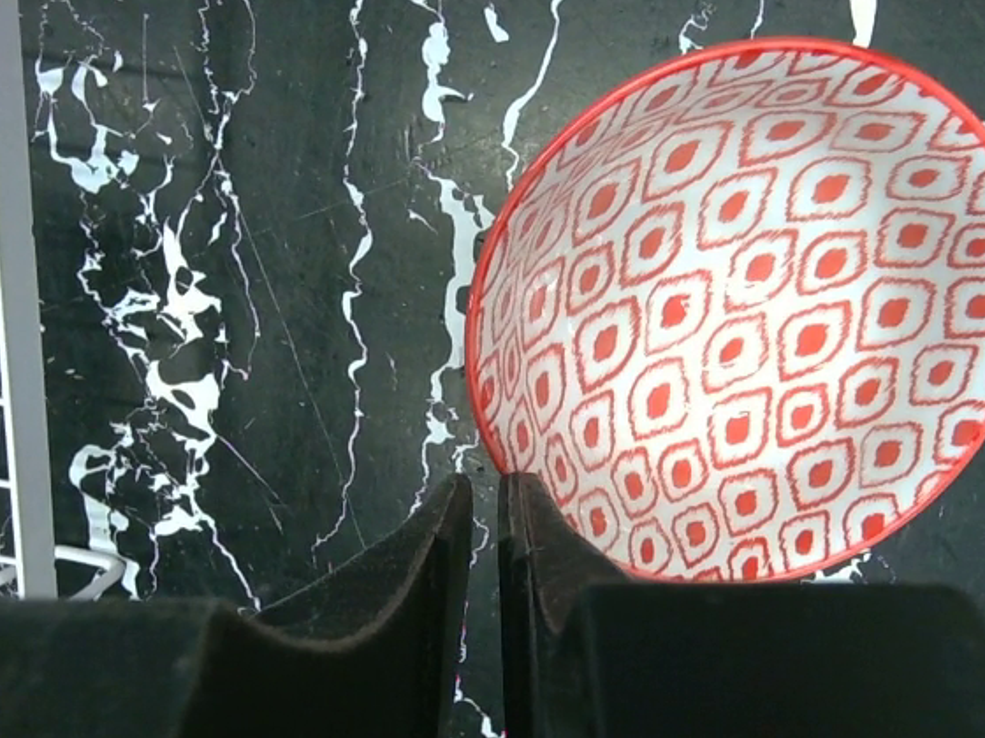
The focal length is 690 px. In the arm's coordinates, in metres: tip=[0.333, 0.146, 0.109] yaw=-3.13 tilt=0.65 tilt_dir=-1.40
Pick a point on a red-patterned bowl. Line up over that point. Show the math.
Red-patterned bowl: at (751, 311)
Going straight down, the gripper lands at: (488, 480)
Gap right in the picture ≈ 0.065 m
Gap up in the picture ≈ 0.033 m
Picture right, in the arm's axes = (cos(yaw), sin(yaw)) = (cos(-3.13), sin(-3.13)) = (-1.000, -0.012)
Picture up, in the arm's axes = (-sin(yaw), cos(yaw)) = (0.012, -1.000)
Move = gap right · picture right + gap up · picture up = 0.065 · (-1.000, -0.012) + 0.033 · (0.012, -1.000) = (-0.065, -0.034) m
Target = tip + move = (0.333, 0.146) + (-0.065, -0.034) = (0.268, 0.112) m
Distance to move = √((-0.065)² + (-0.034)²) = 0.073 m
Lined up before moving (within 0.02 m)? 0.073 ≥ 0.02, so no
